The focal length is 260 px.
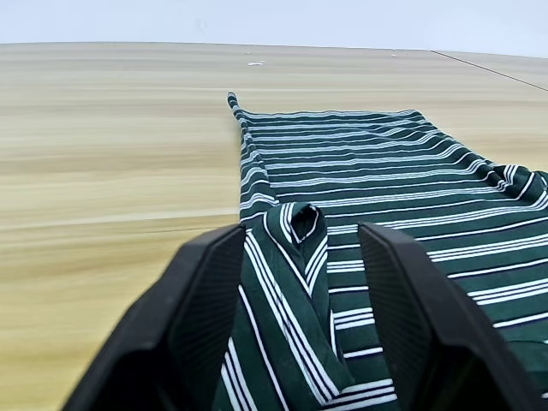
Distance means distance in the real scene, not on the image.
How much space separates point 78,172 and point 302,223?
8.27 inches

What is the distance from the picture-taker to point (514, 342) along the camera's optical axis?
0.136 meters

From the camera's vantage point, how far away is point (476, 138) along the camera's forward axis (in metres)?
0.323

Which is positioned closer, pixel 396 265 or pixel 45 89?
pixel 396 265

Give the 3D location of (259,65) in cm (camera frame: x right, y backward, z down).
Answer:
(-4.7, -52.1, -30.9)

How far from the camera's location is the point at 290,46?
2.151 ft

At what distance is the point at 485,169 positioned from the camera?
25.0 cm

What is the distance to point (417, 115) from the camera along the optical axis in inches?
14.12

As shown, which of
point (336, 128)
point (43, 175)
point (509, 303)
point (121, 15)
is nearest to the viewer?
point (509, 303)

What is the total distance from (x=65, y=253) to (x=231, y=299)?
152 millimetres

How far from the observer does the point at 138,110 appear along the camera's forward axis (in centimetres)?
34.0

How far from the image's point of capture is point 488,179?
247 millimetres

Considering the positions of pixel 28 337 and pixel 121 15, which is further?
pixel 121 15

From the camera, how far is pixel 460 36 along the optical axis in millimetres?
669

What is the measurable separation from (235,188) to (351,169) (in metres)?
0.115

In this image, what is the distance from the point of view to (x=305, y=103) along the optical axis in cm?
38.5

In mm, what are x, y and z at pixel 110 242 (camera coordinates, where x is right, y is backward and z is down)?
(-118, -177, 16)

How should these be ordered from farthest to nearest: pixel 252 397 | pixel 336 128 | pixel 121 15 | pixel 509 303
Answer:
pixel 121 15
pixel 336 128
pixel 509 303
pixel 252 397

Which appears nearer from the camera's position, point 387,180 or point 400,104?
point 387,180

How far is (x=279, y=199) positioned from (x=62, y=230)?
0.517ft

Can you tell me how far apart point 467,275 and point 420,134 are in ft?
0.691

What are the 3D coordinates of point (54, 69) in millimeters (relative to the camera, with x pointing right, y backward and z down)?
(-383, -431, -252)

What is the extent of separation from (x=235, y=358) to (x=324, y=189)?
0.152 metres
